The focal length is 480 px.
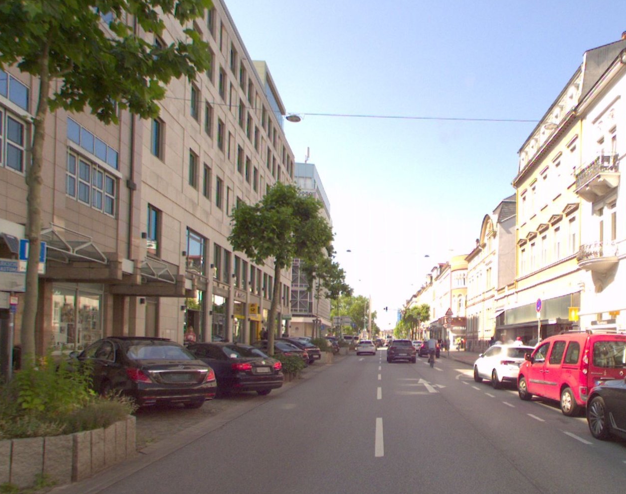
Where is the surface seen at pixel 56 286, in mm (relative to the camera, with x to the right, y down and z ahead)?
(-9558, 1674, 20855)

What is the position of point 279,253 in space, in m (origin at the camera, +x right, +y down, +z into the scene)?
(-1.03, 0.27, 17.24)

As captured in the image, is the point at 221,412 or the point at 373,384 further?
the point at 373,384

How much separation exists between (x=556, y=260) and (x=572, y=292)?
464 cm

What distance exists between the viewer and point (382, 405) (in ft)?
34.4

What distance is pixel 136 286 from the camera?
2362 cm

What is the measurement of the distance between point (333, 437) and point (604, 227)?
21.2m

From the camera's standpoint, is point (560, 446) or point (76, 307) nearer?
point (560, 446)

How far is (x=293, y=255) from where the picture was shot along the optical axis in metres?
17.7

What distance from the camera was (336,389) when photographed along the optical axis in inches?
565

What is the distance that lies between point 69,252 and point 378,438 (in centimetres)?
1254

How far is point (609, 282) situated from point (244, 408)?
19.0 m

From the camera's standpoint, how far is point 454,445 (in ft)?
20.5

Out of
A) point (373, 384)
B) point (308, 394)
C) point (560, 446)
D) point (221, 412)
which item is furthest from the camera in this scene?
point (373, 384)

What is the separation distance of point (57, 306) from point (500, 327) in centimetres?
3101

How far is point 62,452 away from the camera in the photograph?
5.56 meters

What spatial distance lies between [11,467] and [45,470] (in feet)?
0.96

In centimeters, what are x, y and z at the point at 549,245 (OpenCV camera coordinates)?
(1599, -32, 3086)

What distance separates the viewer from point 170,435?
8.09 metres

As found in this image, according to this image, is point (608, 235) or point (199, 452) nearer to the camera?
point (199, 452)

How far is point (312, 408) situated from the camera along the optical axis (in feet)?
34.3

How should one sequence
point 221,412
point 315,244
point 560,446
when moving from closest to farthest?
1. point 560,446
2. point 221,412
3. point 315,244

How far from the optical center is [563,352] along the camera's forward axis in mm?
9508
